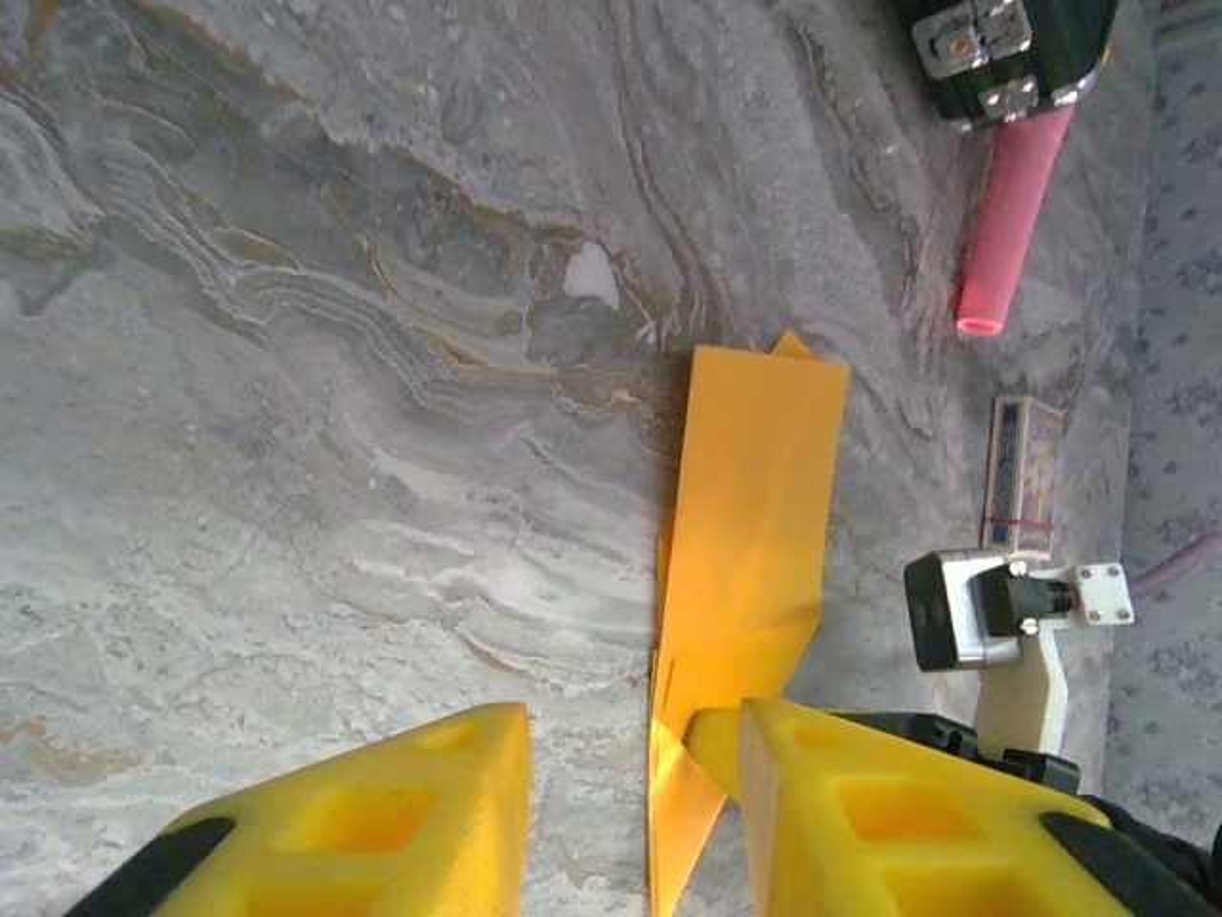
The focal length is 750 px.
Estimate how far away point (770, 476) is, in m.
0.273
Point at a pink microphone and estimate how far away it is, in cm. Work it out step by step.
Position in the image: (1024, 148)
Edge pixels: (982, 207), (1033, 224)
Apparent span = √((1033 − 982)² + (224 − 207)²) = 54 px
Physical span ≈ 2.6 cm
Distance from the camera = focal length × physical span ÷ apparent span = 750 × 2.6 ÷ 54 = 36.1 cm
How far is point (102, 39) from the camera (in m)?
0.140
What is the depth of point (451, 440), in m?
0.193
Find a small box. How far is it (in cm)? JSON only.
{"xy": [1024, 449], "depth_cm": 40.9}
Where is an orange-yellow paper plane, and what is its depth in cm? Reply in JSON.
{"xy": [739, 549], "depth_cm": 26.7}
